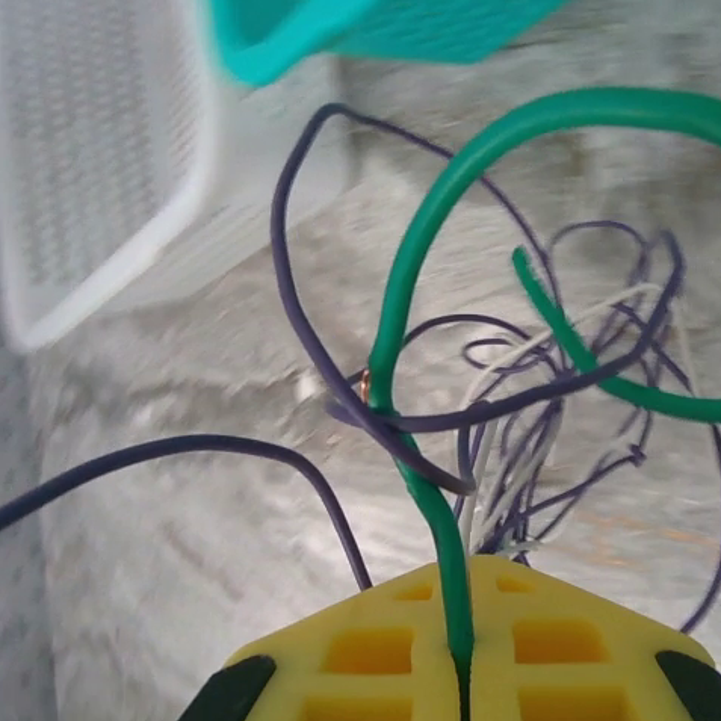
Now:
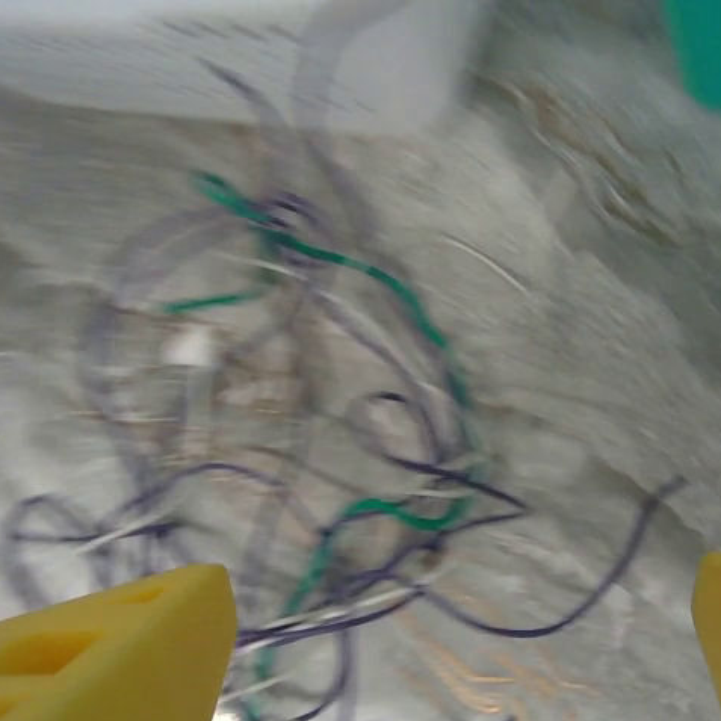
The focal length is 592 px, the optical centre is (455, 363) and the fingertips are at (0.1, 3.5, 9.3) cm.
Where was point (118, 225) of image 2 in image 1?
[248, 341]
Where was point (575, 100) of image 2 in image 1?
[412, 107]
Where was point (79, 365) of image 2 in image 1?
[267, 426]
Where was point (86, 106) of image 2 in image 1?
[200, 288]
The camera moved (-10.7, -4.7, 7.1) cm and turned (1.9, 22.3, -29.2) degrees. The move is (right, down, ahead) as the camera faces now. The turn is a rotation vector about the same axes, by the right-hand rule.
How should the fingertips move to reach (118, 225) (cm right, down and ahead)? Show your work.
Same point in image 1: (248, 341)
Lens distortion: small
Without the rotation = (248, 341) rotated by (-1.9, -22.3, 29.2) degrees = (-10, 168)
Disparity in x = -10 - 118 = -128 px
Pixels from centre = -10 - 455 = -465 px
Depth = (focal length × move right - pixels from centre × move ahead) / disparity = (592 × (-10.7) - (-465) × 7.1) / (-128) = (-6334.4 - (-3301.5)) / (-128) = -3032.9 / (-128) = 23.7 cm
Right of the camera = (x - centre x) × depth / focal length = (118 - 455) × 23.7 / 592 = -13.5 cm
Down from the camera = (y - centre y) × depth / focal length = (225 - 363) × 23.7 / 592 = -5.5 cm
Offset = (right, down, depth) - fingertips = (-13.5, -5.5, 23.7) - (0.1, 3.5, 9.3) = (-13.6, -9.0, 14.4) cm
Between the fingers? no
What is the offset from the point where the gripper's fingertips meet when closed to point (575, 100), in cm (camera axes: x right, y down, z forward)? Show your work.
Same point in image 1: (412, 107)
Lens distortion: small
Without the rotation = (412, 107) rotated by (-1.9, -22.3, 29.2) degrees = (315, 67)
Disparity in x = 315 - 575 = -260 px
Pixels from centre = 315 - 455 = -140 px
Depth = (focal length × move right - pixels from centre × move ahead) / disparity = (592 × (-10.7) - (-140) × 7.1) / (-260) = (-6334.4 - (-994)) / (-260) = -5340.4 / (-260) = 20.5 cm
Right of the camera = (x - centre x) × depth / focal length = (575 - 455) × 20.5 / 592 = 4.2 cm
Down from the camera = (y - centre y) × depth / focal length = (100 - 363) × 20.5 / 592 = -9.1 cm
Offset = (right, down, depth) - fingertips = (4.2, -9.1, 20.5) - (0.1, 3.5, 9.3) = (4.1, -12.6, 11.2) cm
Between the fingers? no
